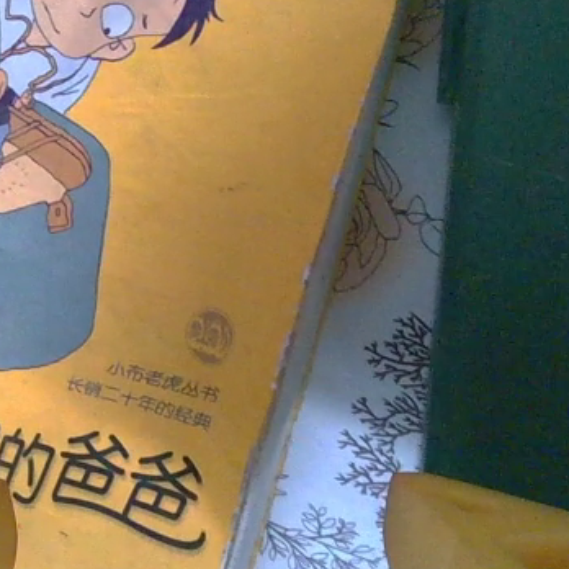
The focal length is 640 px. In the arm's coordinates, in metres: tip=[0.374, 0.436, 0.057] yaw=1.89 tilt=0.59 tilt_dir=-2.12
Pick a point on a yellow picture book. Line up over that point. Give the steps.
Yellow picture book: pixel (74, 134)
Going straight down, the gripper lands at: (237, 475)
Error right in the picture ≈ -0.033 m
Error up in the picture ≈ 0.062 m
Picture right, in the arm's axes = (cos(yaw), sin(yaw)) = (cos(1.89), sin(1.89)) = (-0.314, 0.949)
Picture up, in the arm's axes = (-sin(yaw), cos(yaw)) = (-0.949, -0.314)
Move = error right × picture right + error up × picture up = -0.033 × (-0.314, 0.949) + 0.062 × (-0.949, -0.314) = (-0.048, -0.051) m
Target = tip + move = (0.374, 0.436) + (-0.048, -0.051) = (0.326, 0.385) m
Length of the move = √((-0.048)² + (-0.051)²) = 0.070 m
Lined up before the move (within 0.02 m)? 0.070 ≥ 0.02, so no
